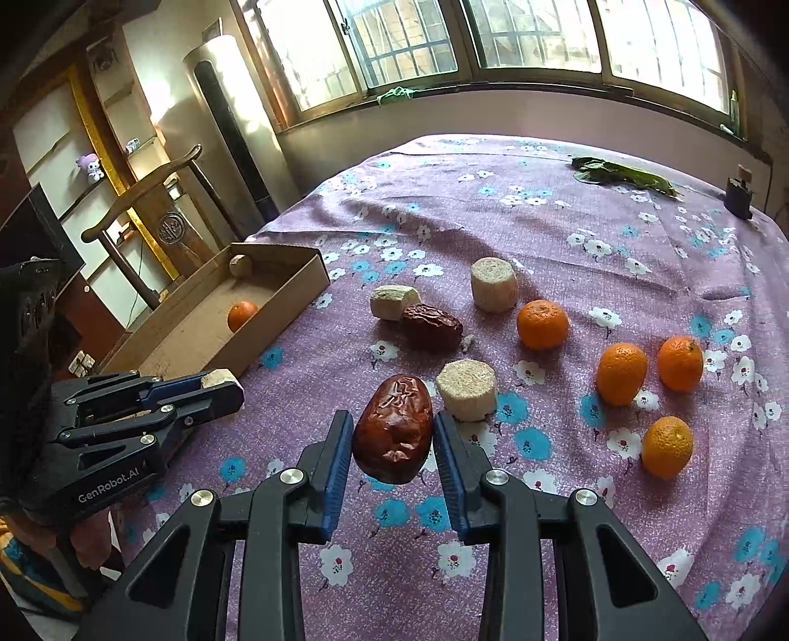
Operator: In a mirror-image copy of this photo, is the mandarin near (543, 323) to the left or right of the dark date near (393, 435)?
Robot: left
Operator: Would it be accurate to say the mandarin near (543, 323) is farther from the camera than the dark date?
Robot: yes
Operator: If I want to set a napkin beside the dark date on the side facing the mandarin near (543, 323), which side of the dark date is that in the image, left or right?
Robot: right
